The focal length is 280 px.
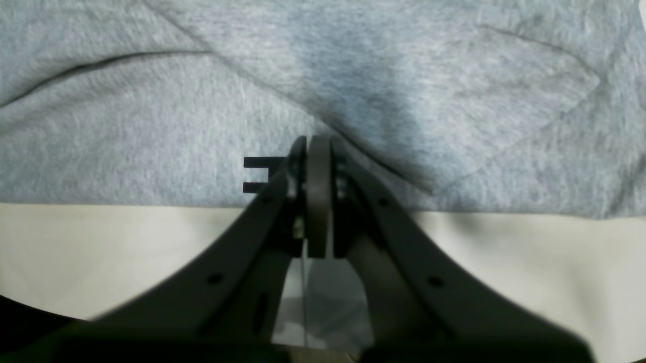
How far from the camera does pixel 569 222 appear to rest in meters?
0.120

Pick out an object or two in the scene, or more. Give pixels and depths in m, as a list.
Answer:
- lettering [262, 162]: 0.141 m
- T-shirt [151, 141]: 0.152 m

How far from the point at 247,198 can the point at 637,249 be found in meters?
0.178

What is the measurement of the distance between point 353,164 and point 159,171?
0.376ft

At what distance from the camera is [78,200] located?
169mm

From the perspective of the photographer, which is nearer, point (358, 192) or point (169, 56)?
point (358, 192)

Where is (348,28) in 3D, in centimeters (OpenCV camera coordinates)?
(1.1, -6.8, 12.1)

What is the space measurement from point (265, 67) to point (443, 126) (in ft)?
0.270

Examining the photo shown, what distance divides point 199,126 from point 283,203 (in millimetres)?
90

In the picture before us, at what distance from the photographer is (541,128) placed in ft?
0.376

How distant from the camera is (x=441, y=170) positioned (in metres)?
0.122

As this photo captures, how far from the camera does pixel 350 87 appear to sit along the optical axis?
12.1cm

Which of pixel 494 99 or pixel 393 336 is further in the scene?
pixel 494 99

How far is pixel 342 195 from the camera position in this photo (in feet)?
0.296

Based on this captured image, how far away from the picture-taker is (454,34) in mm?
115

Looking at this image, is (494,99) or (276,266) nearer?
(276,266)

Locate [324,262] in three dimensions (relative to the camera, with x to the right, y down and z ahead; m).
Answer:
(0.000, 0.042, 0.143)

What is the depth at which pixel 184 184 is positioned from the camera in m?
0.151
